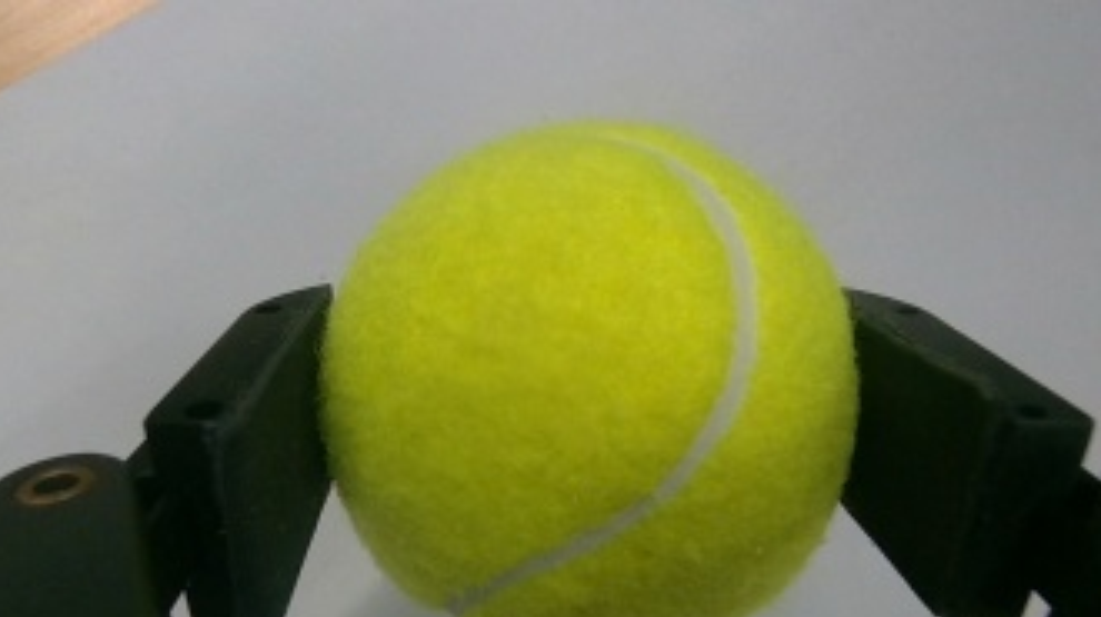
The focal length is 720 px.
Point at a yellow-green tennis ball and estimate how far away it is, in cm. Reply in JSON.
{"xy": [592, 355], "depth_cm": 7.8}
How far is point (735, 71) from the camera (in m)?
0.237
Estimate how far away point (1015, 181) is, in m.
0.233
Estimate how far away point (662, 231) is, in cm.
8.2
